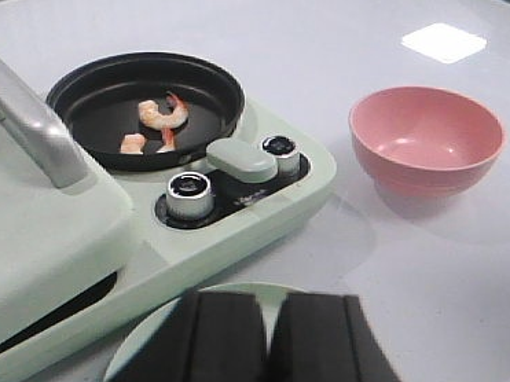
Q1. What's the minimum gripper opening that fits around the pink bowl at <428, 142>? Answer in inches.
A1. 5.5 inches.

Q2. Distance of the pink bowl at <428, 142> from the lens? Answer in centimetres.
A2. 63.9 centimetres.

